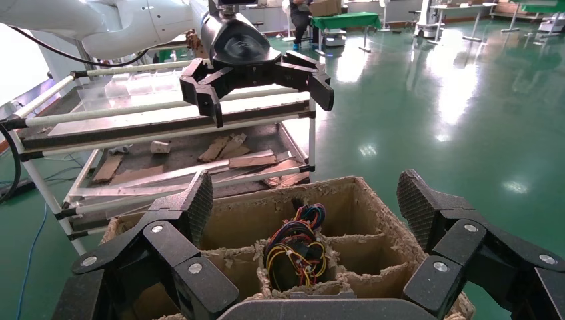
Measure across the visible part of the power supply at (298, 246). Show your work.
Physical span ≈ 8.4 cm
Edges: (263, 249), (324, 245)
Span in pixels = √((324 − 263)² + (249 − 245)²) = 61 px
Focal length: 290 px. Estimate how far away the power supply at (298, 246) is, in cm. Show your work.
Depth = focal length × physical span ÷ span in pixels = 290 × 8.4 ÷ 61 = 39.9 cm
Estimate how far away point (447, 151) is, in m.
2.481
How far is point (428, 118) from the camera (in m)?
3.000
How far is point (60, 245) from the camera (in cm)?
174.3
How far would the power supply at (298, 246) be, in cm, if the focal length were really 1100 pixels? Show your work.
Depth = focal length × physical span ÷ span in pixels = 1100 × 8.4 ÷ 61 = 151.5 cm
